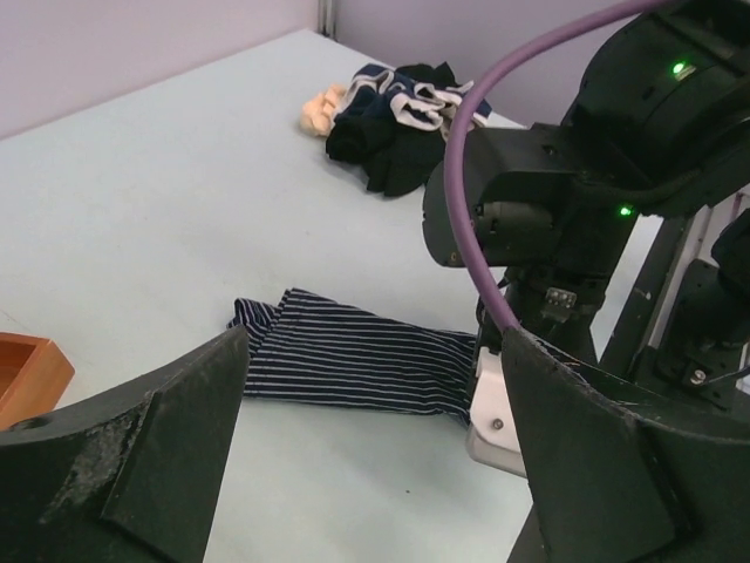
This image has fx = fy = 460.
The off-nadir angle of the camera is 41°.
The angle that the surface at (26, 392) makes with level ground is 87°.
